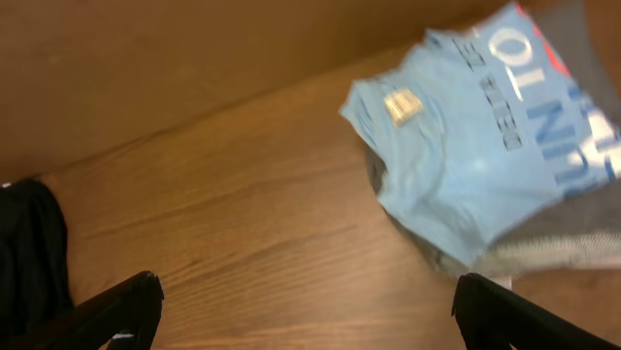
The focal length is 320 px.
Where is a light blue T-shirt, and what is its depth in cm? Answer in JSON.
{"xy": [475, 120], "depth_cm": 30.7}
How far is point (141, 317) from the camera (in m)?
0.084
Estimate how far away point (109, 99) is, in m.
0.473
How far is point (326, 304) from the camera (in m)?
0.433
